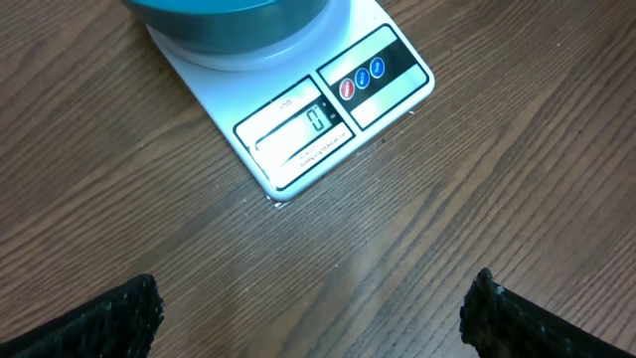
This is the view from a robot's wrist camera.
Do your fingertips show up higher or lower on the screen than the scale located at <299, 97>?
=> Lower
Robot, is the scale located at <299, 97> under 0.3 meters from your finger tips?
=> Yep
